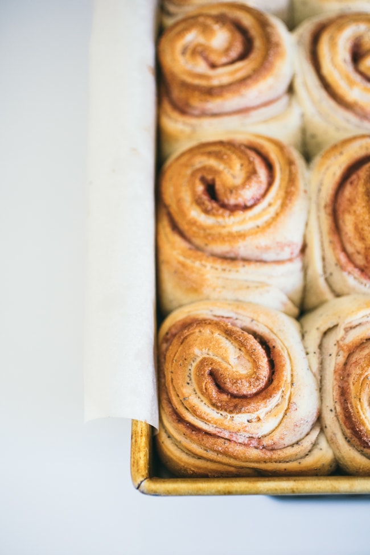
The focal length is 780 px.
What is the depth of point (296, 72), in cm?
43.2
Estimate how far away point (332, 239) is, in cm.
38.8
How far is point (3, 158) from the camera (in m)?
0.49
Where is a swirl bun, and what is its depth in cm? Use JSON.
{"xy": [232, 223], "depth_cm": 38.4}
